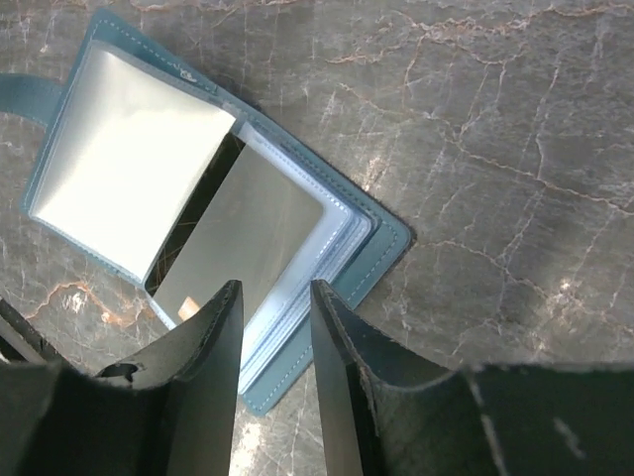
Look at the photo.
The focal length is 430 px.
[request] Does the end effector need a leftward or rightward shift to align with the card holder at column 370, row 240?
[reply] Right.
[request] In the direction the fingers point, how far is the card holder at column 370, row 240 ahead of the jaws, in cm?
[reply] 1.9 centimeters.
